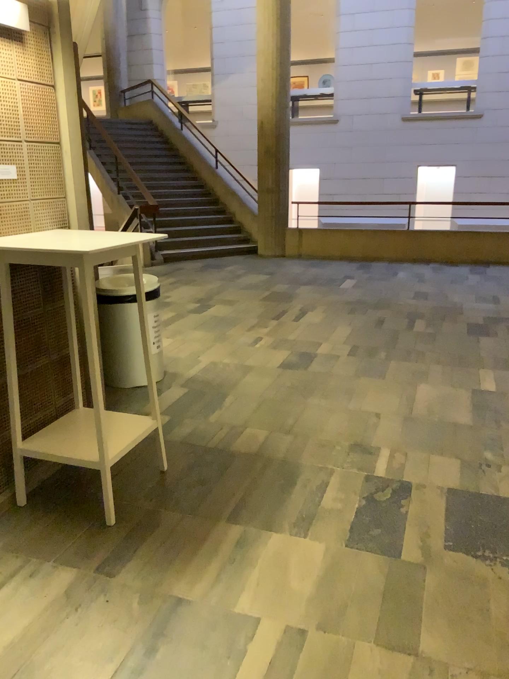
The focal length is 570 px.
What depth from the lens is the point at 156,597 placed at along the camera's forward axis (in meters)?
1.99

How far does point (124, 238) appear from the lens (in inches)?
97.2

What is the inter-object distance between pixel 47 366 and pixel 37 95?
1.23m

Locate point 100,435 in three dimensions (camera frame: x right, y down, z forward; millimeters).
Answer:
(-643, 433, 2379)

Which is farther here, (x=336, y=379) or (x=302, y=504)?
(x=336, y=379)

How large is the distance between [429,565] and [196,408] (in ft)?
5.97

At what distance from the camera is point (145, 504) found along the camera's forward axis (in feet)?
8.38

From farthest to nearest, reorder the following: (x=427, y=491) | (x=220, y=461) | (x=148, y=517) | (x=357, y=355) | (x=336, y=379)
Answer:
(x=357, y=355) > (x=336, y=379) > (x=220, y=461) > (x=427, y=491) > (x=148, y=517)

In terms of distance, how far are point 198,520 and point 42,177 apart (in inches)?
66.7

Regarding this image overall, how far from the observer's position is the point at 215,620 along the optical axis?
1874mm

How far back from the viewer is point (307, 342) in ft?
16.1

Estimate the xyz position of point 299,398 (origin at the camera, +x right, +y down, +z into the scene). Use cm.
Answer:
(31, 44, 374)

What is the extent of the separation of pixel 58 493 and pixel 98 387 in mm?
650

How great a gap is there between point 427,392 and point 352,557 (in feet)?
5.97

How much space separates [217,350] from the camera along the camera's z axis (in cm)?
471

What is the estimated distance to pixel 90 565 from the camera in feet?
7.05

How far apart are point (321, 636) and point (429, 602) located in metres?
0.42

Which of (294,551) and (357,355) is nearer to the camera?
(294,551)

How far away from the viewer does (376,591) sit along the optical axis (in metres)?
1.99

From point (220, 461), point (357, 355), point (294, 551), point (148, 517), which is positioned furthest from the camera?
point (357, 355)

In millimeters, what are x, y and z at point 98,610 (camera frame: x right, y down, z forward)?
(-530, 948, 1929)

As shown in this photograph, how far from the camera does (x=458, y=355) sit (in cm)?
443
